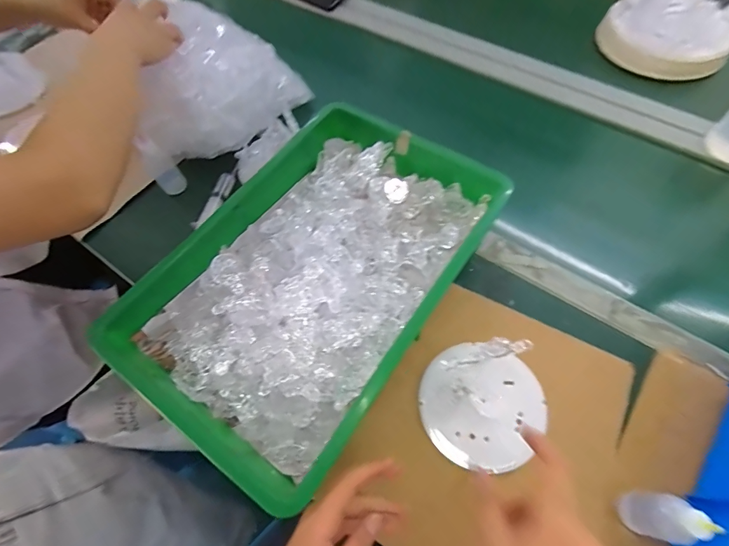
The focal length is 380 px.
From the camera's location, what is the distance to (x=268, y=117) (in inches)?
23.73

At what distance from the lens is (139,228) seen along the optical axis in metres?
0.592

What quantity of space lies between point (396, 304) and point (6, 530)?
0.747 meters

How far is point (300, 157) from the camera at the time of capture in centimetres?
50.3

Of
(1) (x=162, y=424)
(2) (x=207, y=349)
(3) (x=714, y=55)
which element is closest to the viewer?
(2) (x=207, y=349)

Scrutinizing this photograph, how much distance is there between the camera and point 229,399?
0.376 metres

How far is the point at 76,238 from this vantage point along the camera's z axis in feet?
1.740

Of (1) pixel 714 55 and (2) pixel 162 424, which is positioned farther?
(1) pixel 714 55

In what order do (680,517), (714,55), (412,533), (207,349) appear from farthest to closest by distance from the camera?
1. (714,55)
2. (207,349)
3. (412,533)
4. (680,517)

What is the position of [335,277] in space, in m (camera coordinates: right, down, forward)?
(-0.032, 0.005, 0.411)

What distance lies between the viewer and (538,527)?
244 mm

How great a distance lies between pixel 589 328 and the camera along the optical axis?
0.454 m

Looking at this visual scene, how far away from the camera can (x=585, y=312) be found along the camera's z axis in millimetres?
464

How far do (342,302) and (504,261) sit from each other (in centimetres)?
22.9

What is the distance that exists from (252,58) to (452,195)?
361mm

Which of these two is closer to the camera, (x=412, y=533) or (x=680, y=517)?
(x=680, y=517)

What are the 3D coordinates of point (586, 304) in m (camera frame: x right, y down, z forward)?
(0.273, 0.038, 0.461)

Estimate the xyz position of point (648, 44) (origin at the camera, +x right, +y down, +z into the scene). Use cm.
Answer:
(49.6, -40.0, 65.6)

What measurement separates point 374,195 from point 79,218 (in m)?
0.316

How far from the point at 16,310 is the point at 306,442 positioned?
1.735 feet

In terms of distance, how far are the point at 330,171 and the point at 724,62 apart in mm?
730

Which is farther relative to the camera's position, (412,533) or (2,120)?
(2,120)

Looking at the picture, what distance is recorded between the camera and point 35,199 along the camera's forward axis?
33.0 cm
